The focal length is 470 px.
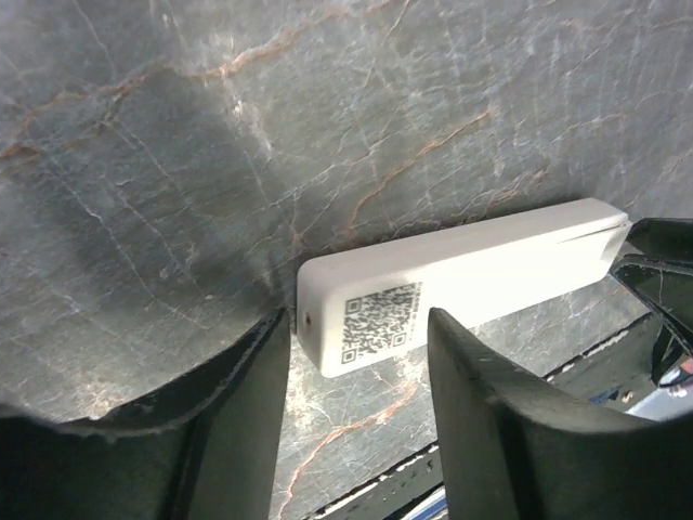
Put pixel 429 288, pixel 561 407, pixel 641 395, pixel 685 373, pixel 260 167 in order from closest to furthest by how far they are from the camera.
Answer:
pixel 561 407 < pixel 260 167 < pixel 429 288 < pixel 641 395 < pixel 685 373

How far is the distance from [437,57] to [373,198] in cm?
4.6

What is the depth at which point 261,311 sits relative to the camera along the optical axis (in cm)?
15.0

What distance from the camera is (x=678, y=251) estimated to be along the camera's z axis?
0.19m

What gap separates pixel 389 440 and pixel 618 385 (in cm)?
22.3

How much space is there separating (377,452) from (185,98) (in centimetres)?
18.2

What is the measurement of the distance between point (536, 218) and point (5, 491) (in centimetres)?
18.1

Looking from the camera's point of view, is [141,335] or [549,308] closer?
[141,335]

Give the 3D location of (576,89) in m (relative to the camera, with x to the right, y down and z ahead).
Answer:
(0.088, -0.065, 0.174)

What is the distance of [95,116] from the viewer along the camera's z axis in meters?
0.10

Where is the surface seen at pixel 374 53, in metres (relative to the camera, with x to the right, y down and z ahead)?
(0.008, -0.056, 0.127)

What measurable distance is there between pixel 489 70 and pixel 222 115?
0.09m

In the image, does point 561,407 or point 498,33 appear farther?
point 498,33

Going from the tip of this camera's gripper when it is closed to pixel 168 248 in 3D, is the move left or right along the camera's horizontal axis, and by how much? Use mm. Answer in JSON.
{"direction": "left", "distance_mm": 51}

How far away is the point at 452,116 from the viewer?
0.15 meters

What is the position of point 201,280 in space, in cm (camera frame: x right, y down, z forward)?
(-4.1, 0.6, 13.4)

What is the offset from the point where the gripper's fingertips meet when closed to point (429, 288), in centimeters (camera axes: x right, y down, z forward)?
(2.4, -1.0, 0.4)

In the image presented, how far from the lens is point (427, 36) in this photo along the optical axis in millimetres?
133

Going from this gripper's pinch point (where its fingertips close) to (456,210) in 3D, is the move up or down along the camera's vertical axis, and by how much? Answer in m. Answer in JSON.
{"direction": "up", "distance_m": 0.037}

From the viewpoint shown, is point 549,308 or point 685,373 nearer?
point 549,308

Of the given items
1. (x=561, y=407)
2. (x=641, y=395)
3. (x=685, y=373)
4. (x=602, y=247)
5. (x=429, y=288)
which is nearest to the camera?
(x=561, y=407)

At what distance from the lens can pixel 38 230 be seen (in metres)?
0.11

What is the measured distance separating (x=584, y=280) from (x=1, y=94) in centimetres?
20.8

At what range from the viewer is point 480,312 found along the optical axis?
17.4 centimetres

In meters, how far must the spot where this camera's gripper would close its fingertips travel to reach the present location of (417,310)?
0.02

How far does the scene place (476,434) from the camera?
8.2 cm

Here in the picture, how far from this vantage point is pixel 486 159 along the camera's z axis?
0.17m
